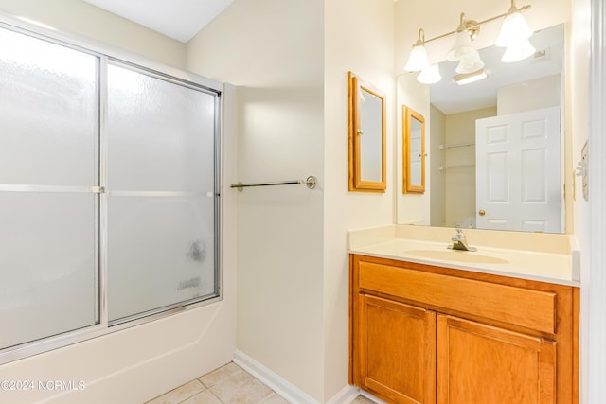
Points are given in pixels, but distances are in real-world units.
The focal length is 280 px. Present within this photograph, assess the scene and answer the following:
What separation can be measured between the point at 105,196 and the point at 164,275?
57 cm

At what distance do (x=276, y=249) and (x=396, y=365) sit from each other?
2.88 ft

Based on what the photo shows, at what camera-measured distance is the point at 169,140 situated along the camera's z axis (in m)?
1.72

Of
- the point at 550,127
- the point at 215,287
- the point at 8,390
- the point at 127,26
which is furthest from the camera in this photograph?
the point at 127,26

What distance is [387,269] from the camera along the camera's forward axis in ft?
4.74

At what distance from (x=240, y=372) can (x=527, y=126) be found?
2.25 metres

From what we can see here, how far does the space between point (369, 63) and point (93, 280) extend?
198 centimetres

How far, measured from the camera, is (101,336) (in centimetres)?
142

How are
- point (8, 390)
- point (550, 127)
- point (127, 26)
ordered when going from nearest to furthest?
1. point (8, 390)
2. point (550, 127)
3. point (127, 26)

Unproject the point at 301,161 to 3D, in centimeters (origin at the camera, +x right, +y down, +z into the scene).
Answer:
(-1, -23, 155)

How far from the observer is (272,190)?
5.64ft

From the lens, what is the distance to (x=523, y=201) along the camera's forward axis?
1.55m

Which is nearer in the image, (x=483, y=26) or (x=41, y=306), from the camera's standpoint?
(x=41, y=306)

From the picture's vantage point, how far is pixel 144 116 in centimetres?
161

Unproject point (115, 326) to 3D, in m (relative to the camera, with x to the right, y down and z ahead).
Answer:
(-0.98, 0.65, 1.46)

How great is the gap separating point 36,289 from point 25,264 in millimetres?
123

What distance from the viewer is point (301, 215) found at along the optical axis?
5.08ft

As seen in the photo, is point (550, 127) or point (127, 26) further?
point (127, 26)

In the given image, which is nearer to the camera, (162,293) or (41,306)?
(41,306)

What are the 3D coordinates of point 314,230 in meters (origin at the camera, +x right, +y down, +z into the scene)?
(0.06, 0.15, 1.48)

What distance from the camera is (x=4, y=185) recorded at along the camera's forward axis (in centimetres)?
120

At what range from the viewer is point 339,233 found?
1.54m

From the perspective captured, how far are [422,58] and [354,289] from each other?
1500mm
